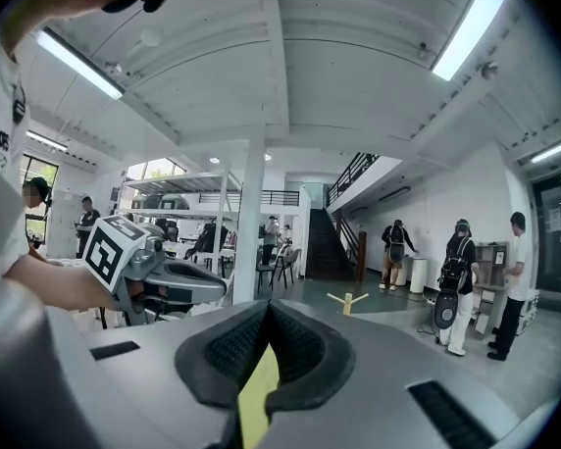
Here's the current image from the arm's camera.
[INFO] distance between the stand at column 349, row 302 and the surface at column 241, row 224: 163 centimetres.
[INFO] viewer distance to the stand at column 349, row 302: 45 centimetres.
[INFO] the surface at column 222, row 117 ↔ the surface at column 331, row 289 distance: 366 centimetres.
